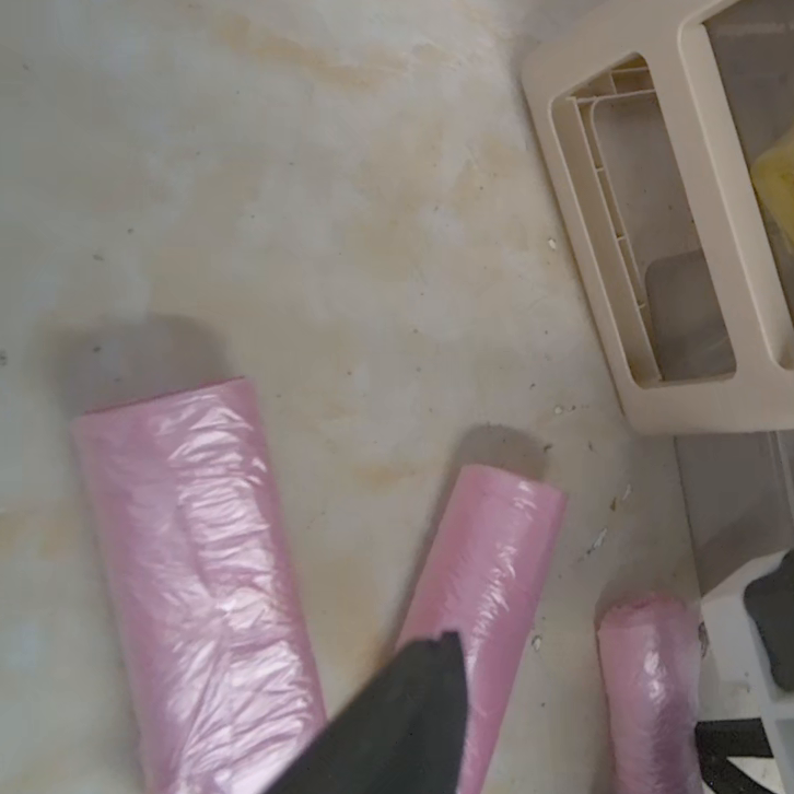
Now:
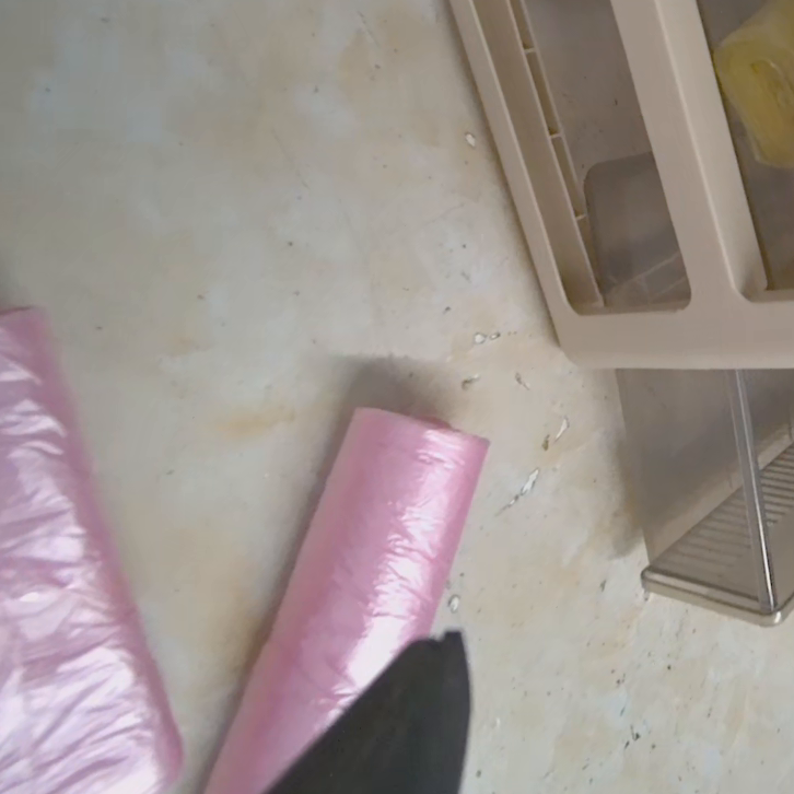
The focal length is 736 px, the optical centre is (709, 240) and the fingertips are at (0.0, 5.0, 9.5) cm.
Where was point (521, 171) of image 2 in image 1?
[593, 268]
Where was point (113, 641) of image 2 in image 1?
[290, 637]
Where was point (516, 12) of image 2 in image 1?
[590, 139]
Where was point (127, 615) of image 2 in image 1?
[298, 619]
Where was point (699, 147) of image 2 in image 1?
[740, 243]
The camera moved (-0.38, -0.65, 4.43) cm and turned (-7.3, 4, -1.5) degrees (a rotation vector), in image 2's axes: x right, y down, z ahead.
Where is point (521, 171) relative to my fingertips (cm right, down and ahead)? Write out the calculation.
Match in image 1: (593, 268)
Lens distortion: small
With the camera's turn undone = (593, 268) rotated by (7.3, -4, 1.5) degrees = (540, 170)
Parallax in x = 540 - 521 = 19 px
Pixels from centre = 540 - 709 = -169 px
Depth = (focal length * move right - pixels from centre * move ahead) / parallax = (736 * (-0.38) - (-169) * 4.43) / 19 = (-279.68 - (-748.67)) / 19 = 468.99 / 19 = 24.7 cm
Right of the camera = (x - centre x) * depth / focal length = (521 - 709) * 24.7 / 736 = -6.3 cm
Down from the camera = (y - centre y) * depth / focal length = (171 - 240) * 24.7 / 736 = -2.3 cm
Offset = (right, down, depth) - fingertips = (-6.3, -2.3, 24.7) - (0.0, 5.0, 9.5) = (-6.3, -7.3, 15.2) cm
Is that point where the fingertips would close? no
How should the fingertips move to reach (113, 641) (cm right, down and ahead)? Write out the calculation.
Match in image 1: (290, 637)
Lens distortion: small
With the camera's turn undone = (290, 637) rotated by (7.3, -4, 1.5) degrees = (237, 526)
Parallax in x = 237 - 113 = 124 px
Pixels from centre = 237 - 709 = -472 px
Depth = (focal length * move right - pixels from centre * move ahead) / parallax = (736 * (-0.38) - (-472) * 4.43) / 124 = (-279.68 - (-2090.96)) / 124 = 1811.28 / 124 = 14.6 cm
Right of the camera ≈ -11.9 cm
Down from the camera ≈ 7.4 cm
Offset = (right, down, depth) - fingertips = (-11.9, 7.4, 14.6) - (0.0, 5.0, 9.5) = (-11.9, 2.4, 5.1) cm
Is that point where the fingertips would close? no
